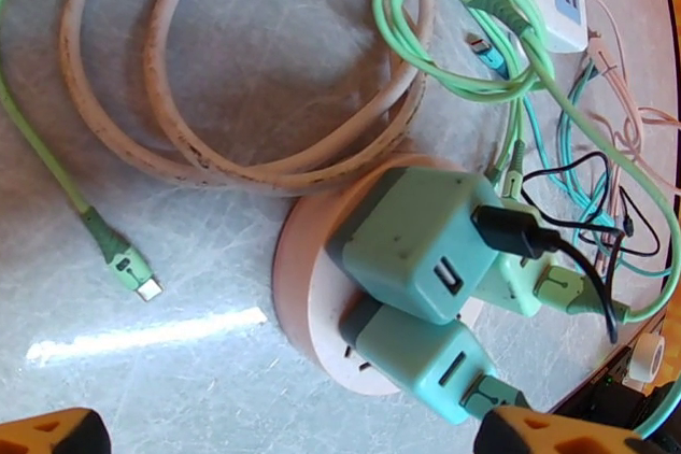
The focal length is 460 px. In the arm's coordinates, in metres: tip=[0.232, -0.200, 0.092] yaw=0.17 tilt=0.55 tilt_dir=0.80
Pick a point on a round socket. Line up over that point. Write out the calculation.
Round socket: pixel (313, 298)
Where the gripper would land: (190, 306)
Error right in the picture ≈ 0.036 m
Error up in the picture ≈ 0.007 m
Picture right, in the arm's axes = (cos(yaw), sin(yaw)) = (cos(0.17), sin(0.17)) = (0.986, 0.169)
Picture up, in the arm's axes = (-sin(yaw), cos(yaw)) = (-0.169, 0.986)
Move = error right * picture right + error up * picture up = 0.036 * (0.986, 0.169) + 0.007 * (-0.169, 0.986) = (0.034, 0.013) m
Goal = tip + move = (0.232, -0.200) + (0.034, 0.013) = (0.266, -0.187) m
Distance to move = sqrt(0.034^2 + 0.013^2) = 0.036 m
Lined up to begin with (within 0.02 m)? 0.036 >= 0.02, so no
